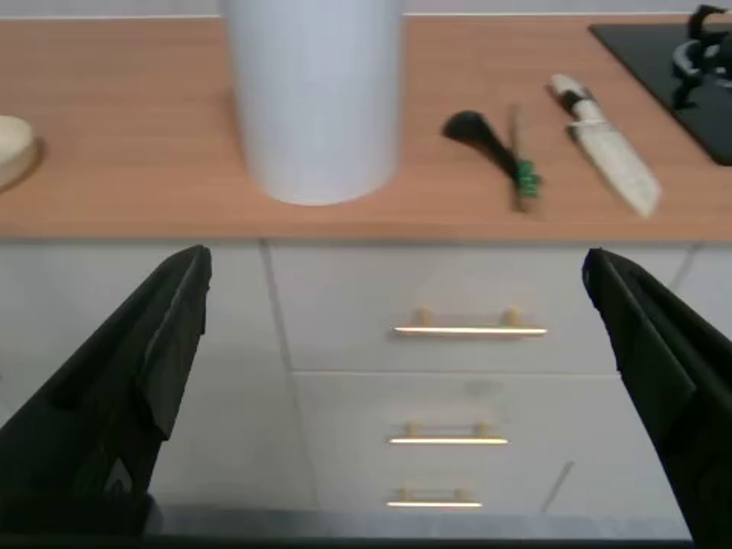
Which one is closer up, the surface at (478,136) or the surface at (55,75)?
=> The surface at (478,136).
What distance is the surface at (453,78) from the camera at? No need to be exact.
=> Roughly 59 cm.
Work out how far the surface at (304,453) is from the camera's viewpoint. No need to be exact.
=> Roughly 72 cm.
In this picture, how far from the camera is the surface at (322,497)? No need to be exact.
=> Roughly 86 cm.
